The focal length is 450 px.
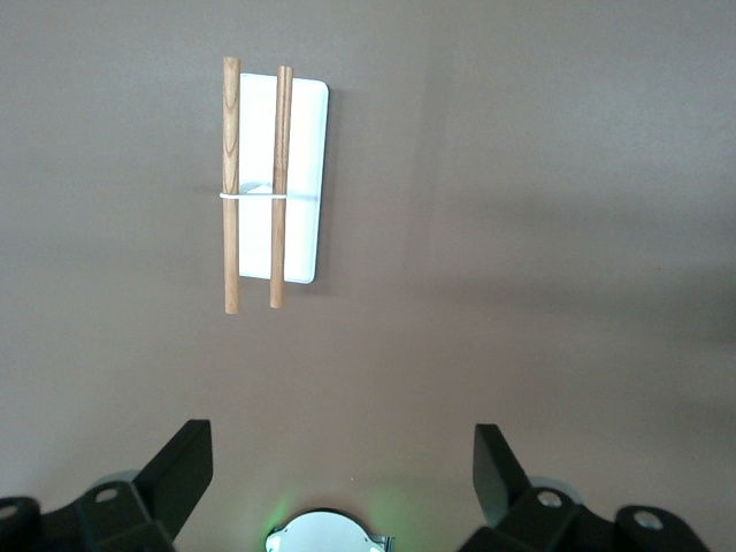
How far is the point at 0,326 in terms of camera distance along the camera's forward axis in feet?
2.030

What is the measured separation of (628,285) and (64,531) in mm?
602

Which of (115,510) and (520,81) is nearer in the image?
(115,510)

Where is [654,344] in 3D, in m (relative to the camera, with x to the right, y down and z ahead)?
(0.369, 0.083, 0.575)

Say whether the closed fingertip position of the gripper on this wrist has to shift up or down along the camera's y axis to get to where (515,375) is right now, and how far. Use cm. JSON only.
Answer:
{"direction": "down", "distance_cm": 6.5}

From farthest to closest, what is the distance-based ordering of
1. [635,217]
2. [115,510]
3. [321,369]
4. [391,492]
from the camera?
1. [391,492]
2. [321,369]
3. [635,217]
4. [115,510]

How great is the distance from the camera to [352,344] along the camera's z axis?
1.964 feet

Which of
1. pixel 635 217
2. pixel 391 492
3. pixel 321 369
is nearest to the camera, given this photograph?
pixel 635 217

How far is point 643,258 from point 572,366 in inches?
6.44

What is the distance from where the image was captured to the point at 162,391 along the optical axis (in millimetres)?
637

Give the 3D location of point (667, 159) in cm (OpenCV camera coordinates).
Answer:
(34.1, -14.0, 50.9)

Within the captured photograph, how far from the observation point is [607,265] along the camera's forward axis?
0.549m

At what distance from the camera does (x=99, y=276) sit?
58.9cm

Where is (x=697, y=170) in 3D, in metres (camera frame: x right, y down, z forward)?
(0.377, -0.127, 0.510)

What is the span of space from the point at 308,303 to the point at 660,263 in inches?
17.44

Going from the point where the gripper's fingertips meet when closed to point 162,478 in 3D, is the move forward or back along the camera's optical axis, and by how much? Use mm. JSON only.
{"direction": "back", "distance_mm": 47}

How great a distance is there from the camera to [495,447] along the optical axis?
132mm

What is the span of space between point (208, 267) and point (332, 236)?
16.9 centimetres

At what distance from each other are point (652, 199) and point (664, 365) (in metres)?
0.223

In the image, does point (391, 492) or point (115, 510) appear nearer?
point (115, 510)

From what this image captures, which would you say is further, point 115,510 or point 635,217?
point 635,217

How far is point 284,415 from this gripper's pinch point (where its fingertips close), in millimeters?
505

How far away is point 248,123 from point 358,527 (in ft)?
1.969

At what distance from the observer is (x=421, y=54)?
19.33 inches

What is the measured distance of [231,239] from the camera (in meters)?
0.435

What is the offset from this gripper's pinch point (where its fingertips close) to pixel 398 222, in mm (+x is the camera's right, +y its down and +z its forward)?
(43, -134, 383)

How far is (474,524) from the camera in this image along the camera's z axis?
0.676m
